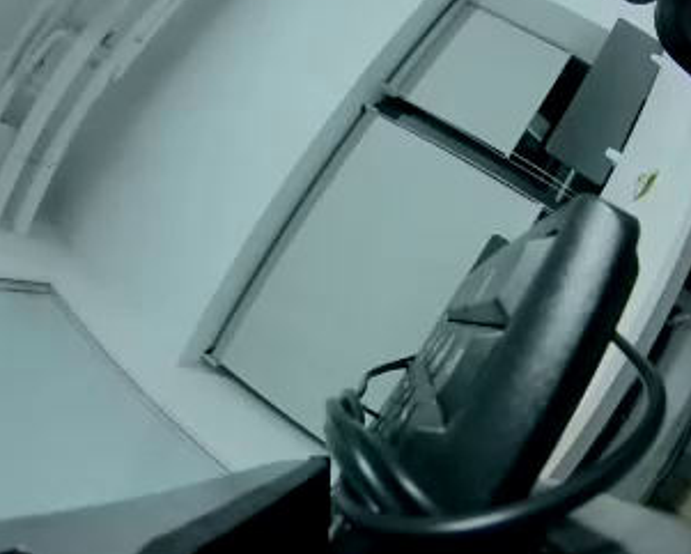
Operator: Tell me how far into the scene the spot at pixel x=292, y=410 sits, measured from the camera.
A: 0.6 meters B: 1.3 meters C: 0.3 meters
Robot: B
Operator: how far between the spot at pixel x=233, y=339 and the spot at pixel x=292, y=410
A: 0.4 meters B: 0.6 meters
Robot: A
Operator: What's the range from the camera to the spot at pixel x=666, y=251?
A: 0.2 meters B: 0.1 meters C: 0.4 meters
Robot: C
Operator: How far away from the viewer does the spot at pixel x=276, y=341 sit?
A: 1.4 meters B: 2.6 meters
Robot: A
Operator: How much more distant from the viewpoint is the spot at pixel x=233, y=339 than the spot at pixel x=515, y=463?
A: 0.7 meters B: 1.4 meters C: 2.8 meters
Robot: B
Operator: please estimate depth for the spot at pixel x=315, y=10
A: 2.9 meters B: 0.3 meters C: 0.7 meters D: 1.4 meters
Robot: D
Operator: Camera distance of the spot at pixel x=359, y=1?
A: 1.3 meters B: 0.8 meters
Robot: A
